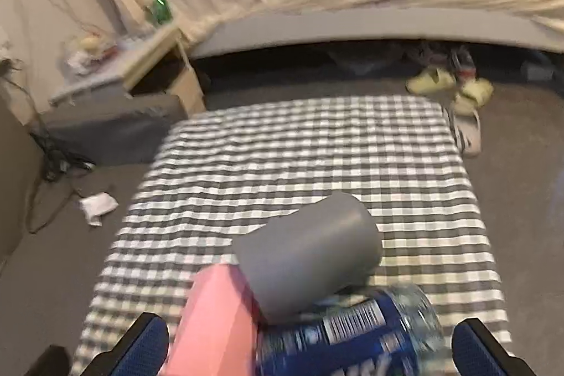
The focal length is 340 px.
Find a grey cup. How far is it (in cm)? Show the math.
Position in the image: (309, 253)
Opposite edges: (247, 285), (375, 223)
Size in the image = sqrt((375 - 247)^2 + (285 - 223)^2) = 142 px
True size: about 10.1 cm
Depth = focal length * true size / size in the image = 340 * 10.1 / 142 = 24.2 cm
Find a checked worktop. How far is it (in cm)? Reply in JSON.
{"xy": [312, 155], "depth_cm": 39.3}
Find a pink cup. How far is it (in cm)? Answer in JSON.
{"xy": [214, 360], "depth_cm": 20.0}
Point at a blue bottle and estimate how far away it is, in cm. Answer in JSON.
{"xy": [350, 360], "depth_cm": 18.0}
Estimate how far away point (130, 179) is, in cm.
75.0
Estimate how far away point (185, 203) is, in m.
0.368
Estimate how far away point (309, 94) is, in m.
1.418
